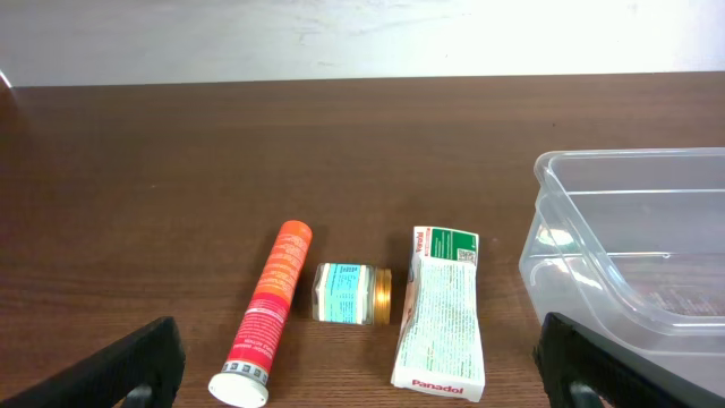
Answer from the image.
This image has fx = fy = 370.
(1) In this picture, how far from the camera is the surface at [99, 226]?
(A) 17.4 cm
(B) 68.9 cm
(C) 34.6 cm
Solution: C
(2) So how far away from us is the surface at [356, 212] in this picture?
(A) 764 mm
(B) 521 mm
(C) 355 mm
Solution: C
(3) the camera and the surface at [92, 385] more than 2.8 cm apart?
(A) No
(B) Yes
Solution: B
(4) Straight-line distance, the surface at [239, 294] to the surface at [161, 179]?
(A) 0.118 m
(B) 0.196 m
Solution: B
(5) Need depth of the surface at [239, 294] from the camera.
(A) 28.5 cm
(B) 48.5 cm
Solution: A
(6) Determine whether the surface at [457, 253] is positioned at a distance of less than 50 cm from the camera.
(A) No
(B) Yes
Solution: B
